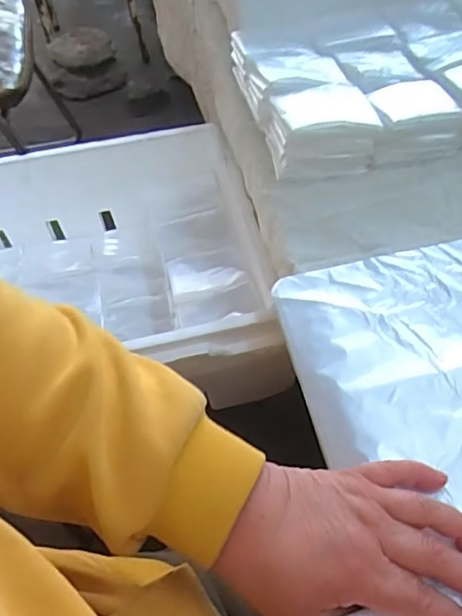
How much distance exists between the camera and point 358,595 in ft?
0.917

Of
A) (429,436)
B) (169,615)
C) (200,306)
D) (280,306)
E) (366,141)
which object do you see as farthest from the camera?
(200,306)

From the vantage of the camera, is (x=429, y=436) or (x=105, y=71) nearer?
(x=429, y=436)

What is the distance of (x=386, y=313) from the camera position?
424 millimetres

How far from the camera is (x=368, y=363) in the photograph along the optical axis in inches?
15.70

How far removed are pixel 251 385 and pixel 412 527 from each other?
11.61 inches

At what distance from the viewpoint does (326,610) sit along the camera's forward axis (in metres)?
0.291

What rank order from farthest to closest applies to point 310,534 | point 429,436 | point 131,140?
point 131,140, point 429,436, point 310,534

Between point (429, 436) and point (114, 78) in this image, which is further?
point (114, 78)

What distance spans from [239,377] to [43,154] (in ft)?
1.170

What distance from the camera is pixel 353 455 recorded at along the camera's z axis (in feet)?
1.178

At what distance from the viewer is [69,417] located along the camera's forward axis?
0.965ft

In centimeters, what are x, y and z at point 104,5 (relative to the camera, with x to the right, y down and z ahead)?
(-37.6, -91.6, 184.3)

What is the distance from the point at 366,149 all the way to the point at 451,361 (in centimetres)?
21.9

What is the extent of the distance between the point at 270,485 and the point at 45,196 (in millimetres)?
529

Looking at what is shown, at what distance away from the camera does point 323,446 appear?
373mm

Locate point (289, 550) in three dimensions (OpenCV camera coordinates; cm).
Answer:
(3.1, 13.1, 29.0)

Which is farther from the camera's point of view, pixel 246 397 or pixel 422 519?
pixel 246 397

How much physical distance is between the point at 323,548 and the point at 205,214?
1.555 feet

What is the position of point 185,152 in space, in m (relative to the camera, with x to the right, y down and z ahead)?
(-0.053, -0.186, 0.704)

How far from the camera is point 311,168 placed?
516 mm

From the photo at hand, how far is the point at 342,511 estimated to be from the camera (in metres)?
0.302

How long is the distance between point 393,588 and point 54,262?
1.942ft
